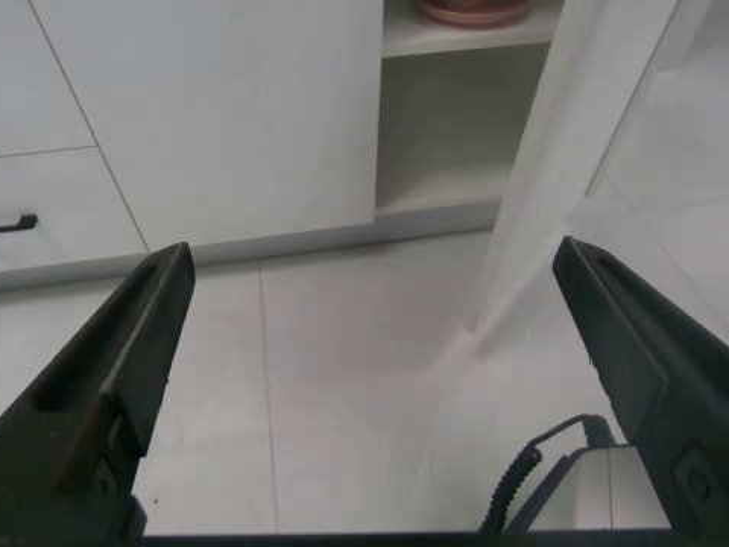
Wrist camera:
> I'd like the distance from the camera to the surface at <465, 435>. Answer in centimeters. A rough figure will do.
75 centimetres
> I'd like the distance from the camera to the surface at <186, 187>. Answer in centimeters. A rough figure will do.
71 centimetres
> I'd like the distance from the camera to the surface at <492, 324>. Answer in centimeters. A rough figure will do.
87 centimetres
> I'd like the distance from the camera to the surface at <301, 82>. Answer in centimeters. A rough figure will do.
63 centimetres
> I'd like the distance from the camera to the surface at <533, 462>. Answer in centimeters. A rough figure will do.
68 centimetres
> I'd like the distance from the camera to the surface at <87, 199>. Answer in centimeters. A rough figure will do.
70 centimetres
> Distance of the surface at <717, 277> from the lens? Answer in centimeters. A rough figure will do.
97 centimetres
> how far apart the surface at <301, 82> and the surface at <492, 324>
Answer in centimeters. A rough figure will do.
51 centimetres
